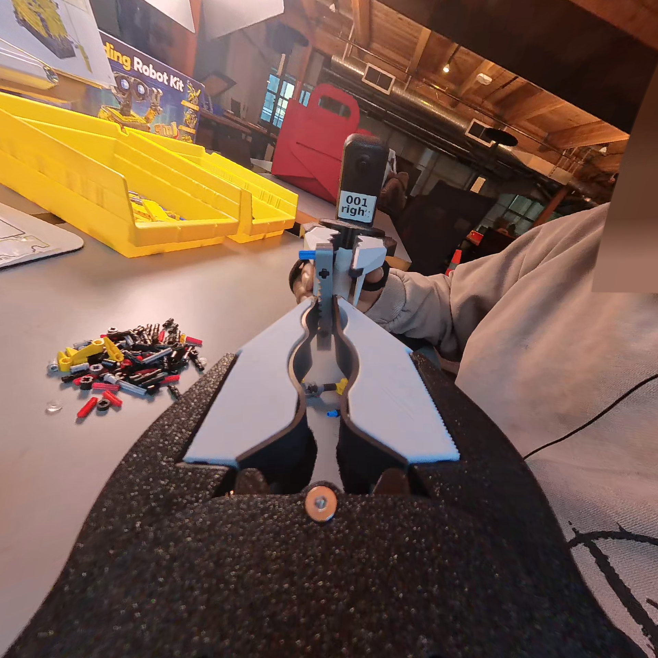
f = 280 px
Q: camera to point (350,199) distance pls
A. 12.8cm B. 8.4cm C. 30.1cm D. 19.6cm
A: C
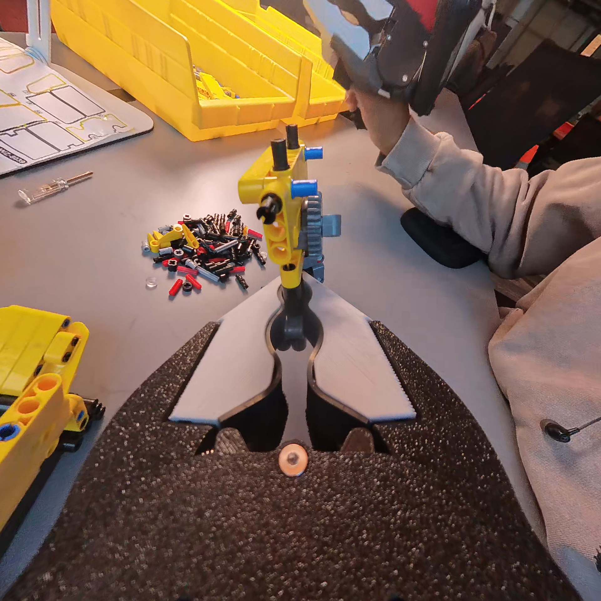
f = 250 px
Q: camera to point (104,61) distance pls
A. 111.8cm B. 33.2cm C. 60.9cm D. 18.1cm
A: B
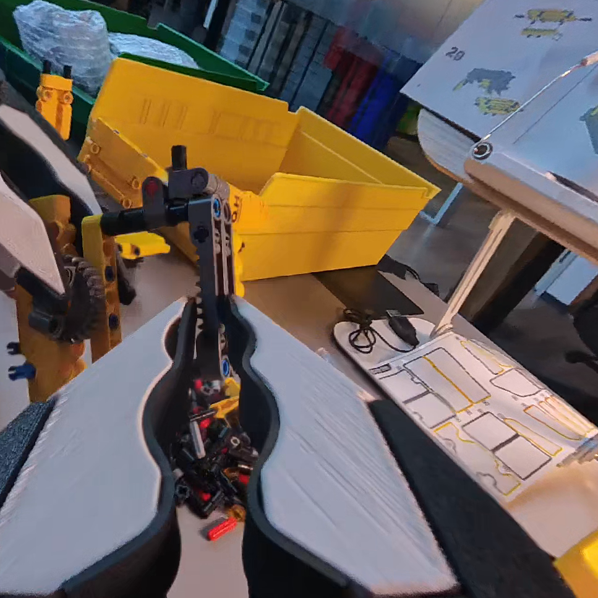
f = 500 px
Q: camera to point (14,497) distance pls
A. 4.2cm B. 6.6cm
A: B
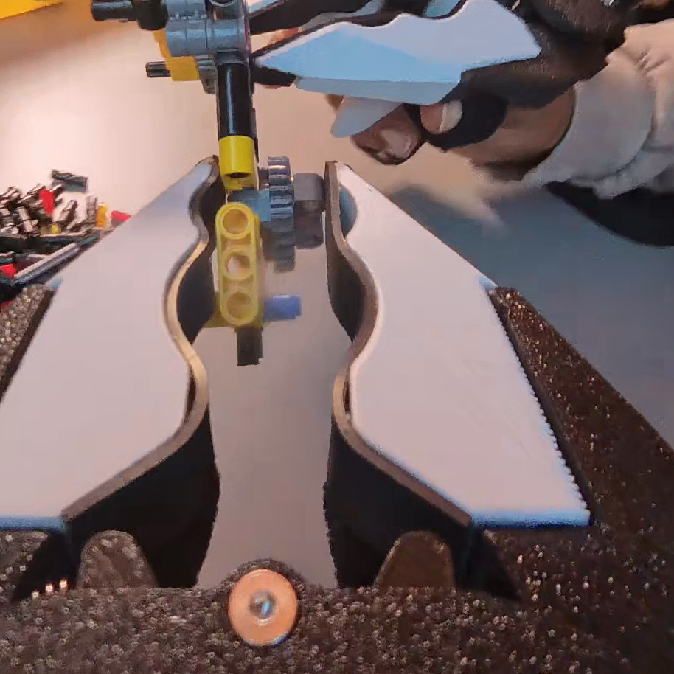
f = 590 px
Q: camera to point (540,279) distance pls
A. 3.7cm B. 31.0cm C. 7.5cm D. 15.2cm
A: B
